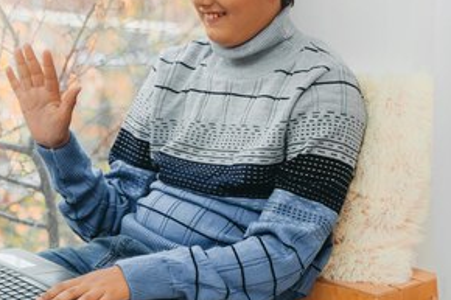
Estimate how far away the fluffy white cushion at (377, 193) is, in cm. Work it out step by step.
Edge pixels: (406, 74), (368, 284)
True size ≈ 32.8 cm
Size in pixels = √((406 − 368)² + (284 − 74)²) = 213 px
Focal length ≈ 1080 px
Depth = focal length × true size ÷ size in pixels = 1080 × 32.8 ÷ 213 = 166.3 cm
